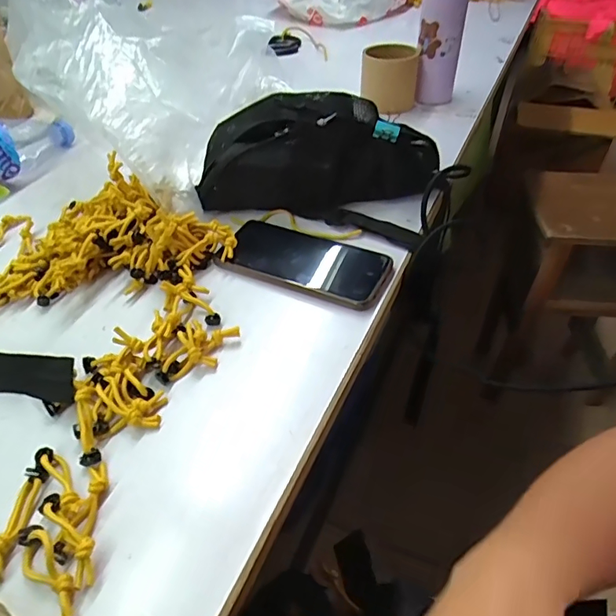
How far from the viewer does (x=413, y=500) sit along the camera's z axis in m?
1.170

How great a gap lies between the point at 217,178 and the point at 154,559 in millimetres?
354

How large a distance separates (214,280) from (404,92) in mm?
481

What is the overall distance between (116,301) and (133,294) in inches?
0.63

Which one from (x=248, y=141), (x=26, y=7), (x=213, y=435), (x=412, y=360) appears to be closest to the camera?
(x=213, y=435)

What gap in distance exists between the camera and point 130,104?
459 mm

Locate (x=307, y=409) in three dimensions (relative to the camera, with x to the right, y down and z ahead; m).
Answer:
(0.000, 0.074, 0.336)

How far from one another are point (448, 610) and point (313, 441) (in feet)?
0.433

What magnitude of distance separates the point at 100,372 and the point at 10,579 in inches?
5.40

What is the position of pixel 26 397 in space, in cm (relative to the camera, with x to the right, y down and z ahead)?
(-20.9, 6.7, 34.5)

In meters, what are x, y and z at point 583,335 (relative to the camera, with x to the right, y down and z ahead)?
(0.769, 0.078, 1.300)

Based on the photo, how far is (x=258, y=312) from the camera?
16.37 inches

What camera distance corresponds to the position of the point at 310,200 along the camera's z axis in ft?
1.690

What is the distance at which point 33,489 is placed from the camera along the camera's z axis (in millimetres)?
293

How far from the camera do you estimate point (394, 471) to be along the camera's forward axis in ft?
3.815

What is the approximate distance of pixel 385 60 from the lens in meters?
0.660

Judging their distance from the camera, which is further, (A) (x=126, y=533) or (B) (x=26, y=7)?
(B) (x=26, y=7)

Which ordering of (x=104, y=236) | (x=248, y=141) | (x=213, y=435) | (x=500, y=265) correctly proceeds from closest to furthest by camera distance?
(x=213, y=435)
(x=104, y=236)
(x=248, y=141)
(x=500, y=265)

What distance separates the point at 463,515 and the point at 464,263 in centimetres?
69.2

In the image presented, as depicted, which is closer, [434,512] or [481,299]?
[434,512]

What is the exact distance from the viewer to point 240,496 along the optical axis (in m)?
0.292

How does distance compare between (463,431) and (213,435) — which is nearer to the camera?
(213,435)

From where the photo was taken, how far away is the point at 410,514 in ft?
3.854
